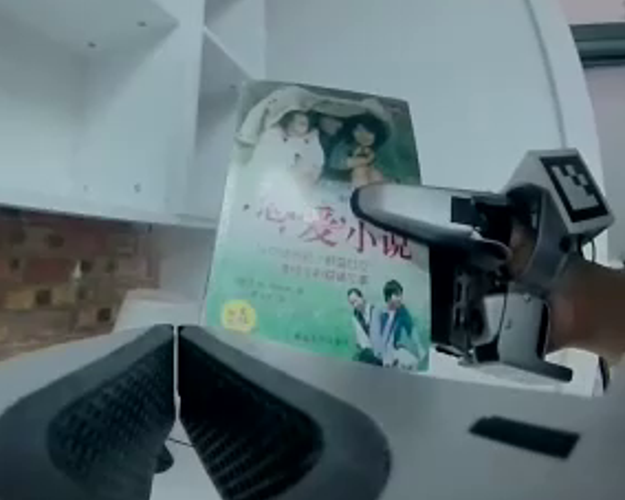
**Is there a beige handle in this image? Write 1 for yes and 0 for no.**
0

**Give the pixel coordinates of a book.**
column 322, row 227

